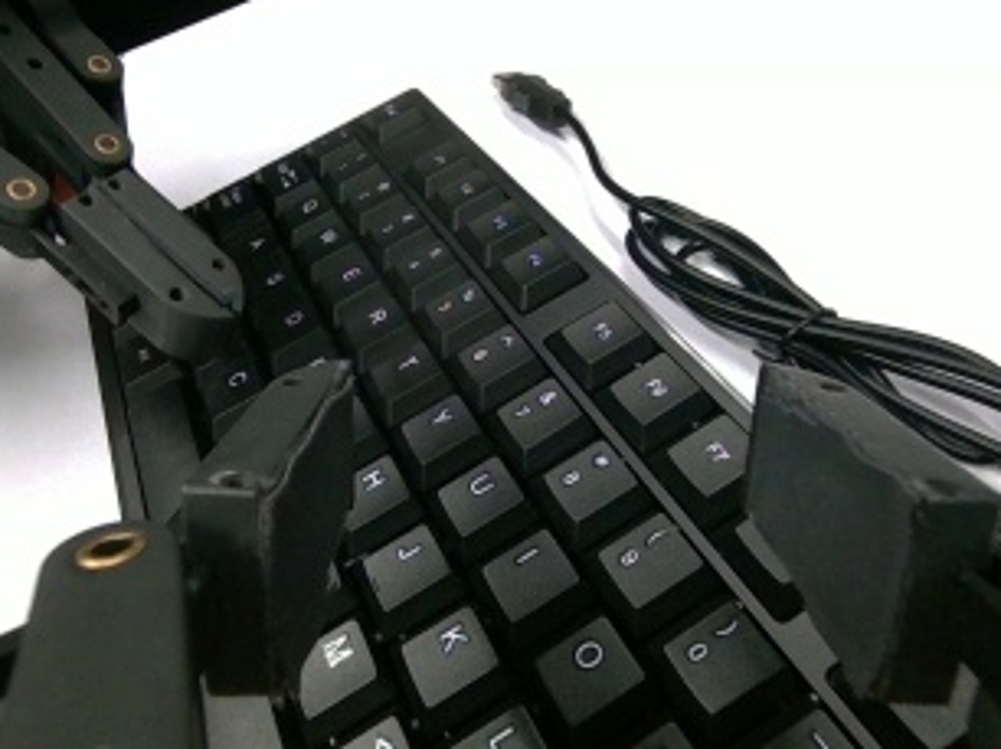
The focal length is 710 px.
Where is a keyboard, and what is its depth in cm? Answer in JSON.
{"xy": [564, 609], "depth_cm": 12.3}
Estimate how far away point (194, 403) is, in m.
0.180
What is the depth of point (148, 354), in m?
0.192
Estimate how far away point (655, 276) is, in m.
0.182
